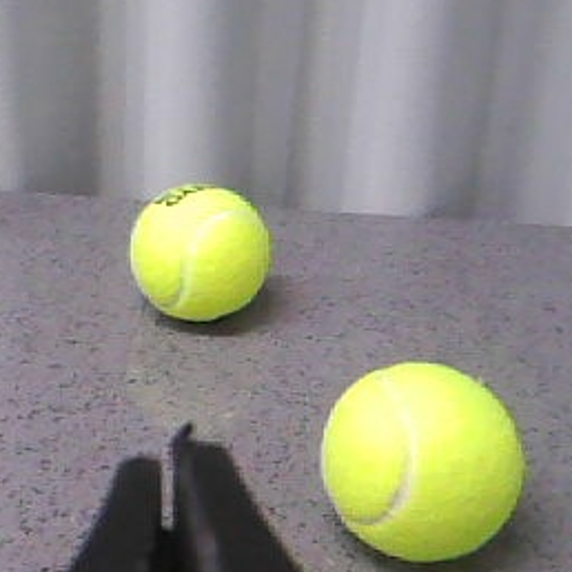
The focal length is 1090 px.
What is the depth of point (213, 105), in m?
0.67
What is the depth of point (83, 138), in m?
0.71
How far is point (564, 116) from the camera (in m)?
0.66
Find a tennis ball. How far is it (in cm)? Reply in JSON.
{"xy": [420, 453], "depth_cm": 35.0}
